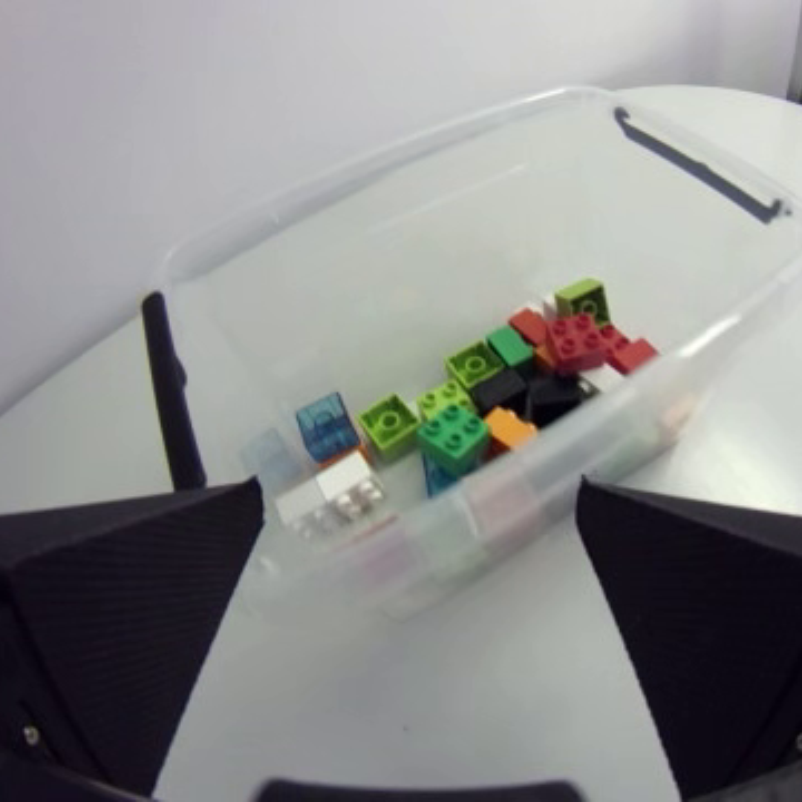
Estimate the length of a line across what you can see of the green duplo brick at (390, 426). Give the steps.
True size ≈ 3.9 cm
Opposite edges: (377, 405), (408, 452)
Size in pixels = √((408 - 377)² + (452 - 405)²) = 56 px
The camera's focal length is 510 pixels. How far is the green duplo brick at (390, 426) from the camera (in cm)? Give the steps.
Distance = focal length × true size / size in pixels = 510 × 3.9 / 56 = 35.5 cm
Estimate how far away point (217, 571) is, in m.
0.085
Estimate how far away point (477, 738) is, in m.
0.217
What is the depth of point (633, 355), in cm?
31.4
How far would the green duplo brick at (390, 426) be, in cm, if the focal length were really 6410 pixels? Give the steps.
Distance = focal length × true size / size in pixels = 6410 × 3.9 / 56 = 446.4 cm
